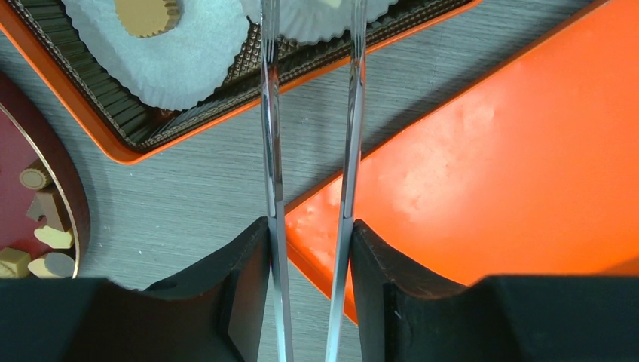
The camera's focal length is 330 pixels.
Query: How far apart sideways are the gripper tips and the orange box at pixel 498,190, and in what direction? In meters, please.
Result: Right: 0.135 m.
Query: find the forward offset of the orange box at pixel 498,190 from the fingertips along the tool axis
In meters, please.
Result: 0.064 m.
